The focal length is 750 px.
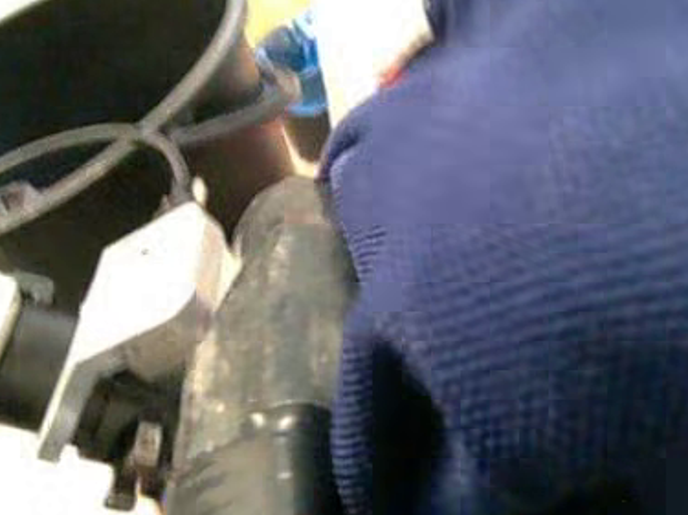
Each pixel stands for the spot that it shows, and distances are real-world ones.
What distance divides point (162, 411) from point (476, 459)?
0.195m

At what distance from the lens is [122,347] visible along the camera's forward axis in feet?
0.726

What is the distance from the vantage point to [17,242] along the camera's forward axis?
0.330 metres

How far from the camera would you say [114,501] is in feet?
0.820

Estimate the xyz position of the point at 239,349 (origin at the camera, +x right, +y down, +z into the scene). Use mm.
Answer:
(-9, 8, 66)

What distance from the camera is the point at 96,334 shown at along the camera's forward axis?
229mm

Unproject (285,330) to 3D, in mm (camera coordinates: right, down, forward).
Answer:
(-5, 6, 65)

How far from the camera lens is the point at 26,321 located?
242 millimetres

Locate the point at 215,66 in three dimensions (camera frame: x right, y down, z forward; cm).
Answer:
(-6.1, -9.0, 34.2)

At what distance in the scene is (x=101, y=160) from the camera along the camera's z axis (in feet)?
1.074

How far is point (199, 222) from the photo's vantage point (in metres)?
0.228

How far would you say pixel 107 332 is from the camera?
0.225 meters

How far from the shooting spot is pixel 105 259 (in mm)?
248

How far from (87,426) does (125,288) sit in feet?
0.146

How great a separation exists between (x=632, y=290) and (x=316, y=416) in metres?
0.029
